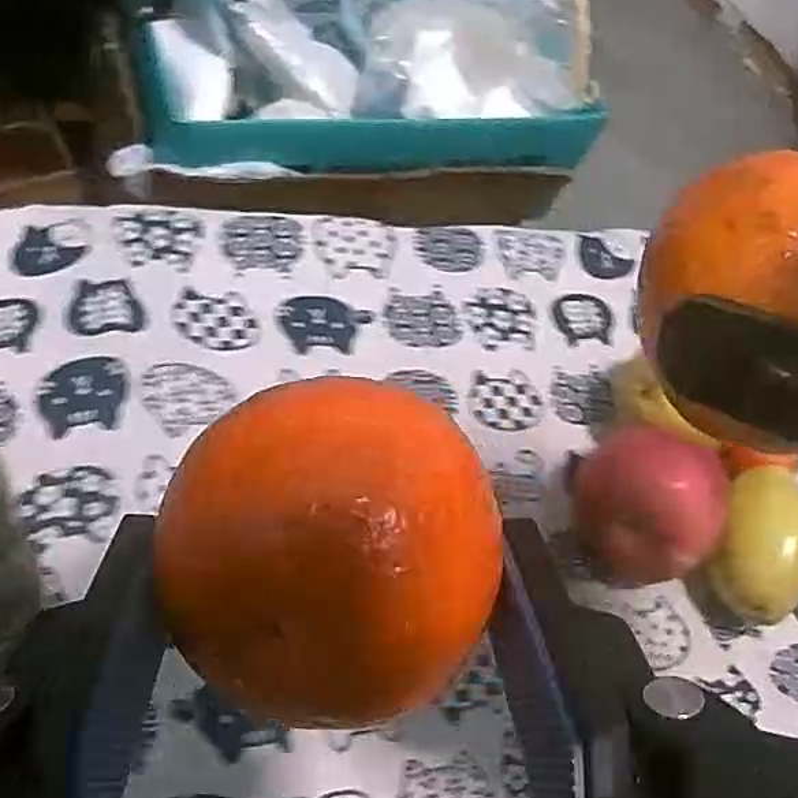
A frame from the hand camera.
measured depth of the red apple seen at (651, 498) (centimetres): 32.9
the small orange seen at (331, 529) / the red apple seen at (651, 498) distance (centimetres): 27.7
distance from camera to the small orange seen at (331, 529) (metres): 0.094
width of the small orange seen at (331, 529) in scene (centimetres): 4.4
